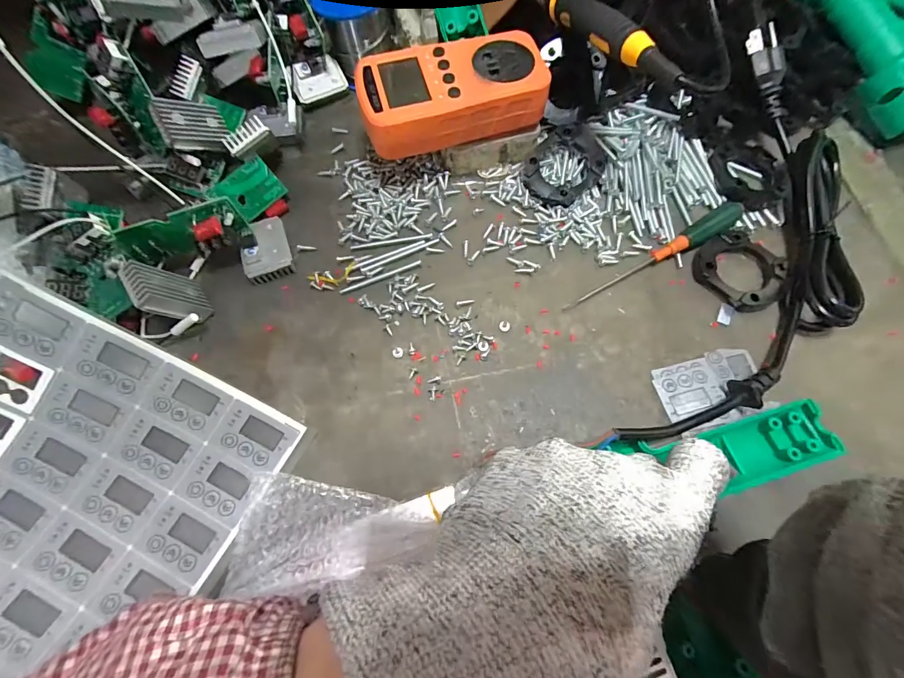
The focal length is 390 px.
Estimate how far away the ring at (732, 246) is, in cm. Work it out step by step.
Edge pixels: (700, 247), (778, 300)
Physical size parallel to the image plane ~ 6.7 cm
Size in the image = sqrt((778 - 700)**2 + (300 - 247)**2) = 94 px
Depth = focal length * physical size / size in the image = 390 * 6.7 / 94 = 27.8 cm
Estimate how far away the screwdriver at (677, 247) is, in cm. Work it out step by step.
Edge pixels: (570, 309), (741, 204)
Physical size parallel to the image plane ~ 14.2 cm
Size in the image = sqrt((741 - 570)**2 + (309 - 204)**2) = 201 px
Depth = focal length * physical size / size in the image = 390 * 14.2 / 201 = 27.6 cm
